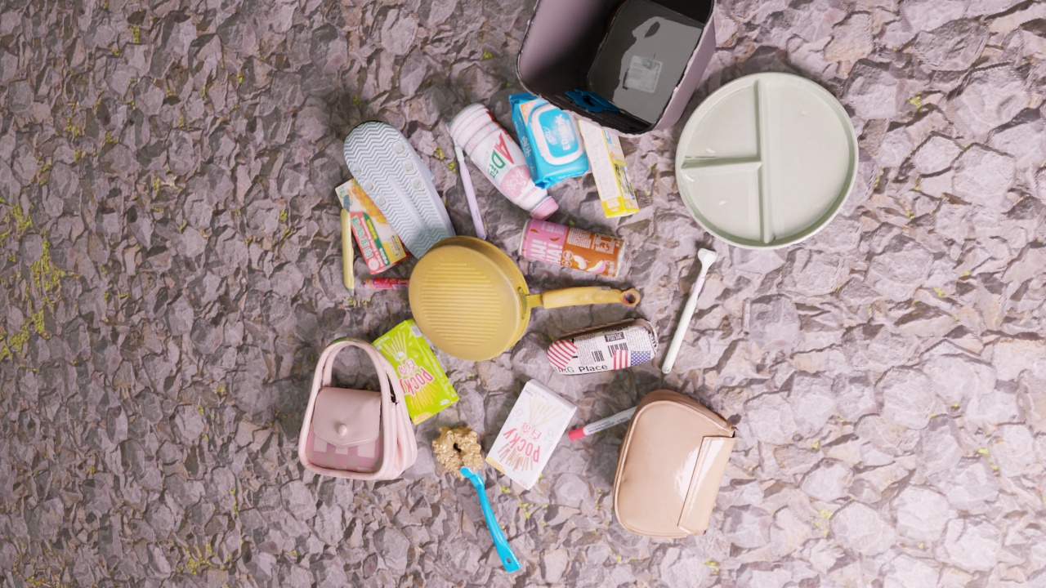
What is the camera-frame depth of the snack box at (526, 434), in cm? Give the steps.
Opposite edges: (554, 392), (507, 476)
True span across the line of sight ≈ 15.0 cm
Span in pixels = √((554 − 507)² + (476 − 392)²) = 96 px
Focal length ≈ 750 px
Depth = focal length × true span ÷ span in pixels = 750 × 15.0 ÷ 96 = 117.2 cm
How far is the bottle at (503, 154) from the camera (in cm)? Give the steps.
Opposite edges: (458, 112), (548, 217)
True span across the line of sight ≈ 20.4 cm
Span in pixels = √((548 − 458)² + (217 − 112)²) = 138 px
Depth = focal length × true span ÷ span in pixels = 750 × 20.4 ÷ 138 = 110.9 cm
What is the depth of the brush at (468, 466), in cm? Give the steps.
Opposite edges: (459, 426), (507, 572)
True span across the line of sight ≈ 24.6 cm
Span in pixels = √((507 − 459)² + (572 − 426)²) = 154 px
Depth = focal length × true span ÷ span in pixels = 750 × 24.6 ÷ 154 = 119.8 cm
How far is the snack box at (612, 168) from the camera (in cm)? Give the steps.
Opposite edges: (594, 124), (622, 216)
True span across the line of sight ≈ 13.3 cm
Span in pixels = √((622 − 594)² + (216 − 124)²) = 96 px
Depth = focal length × true span ÷ span in pixels = 750 × 13.3 ÷ 96 = 103.9 cm
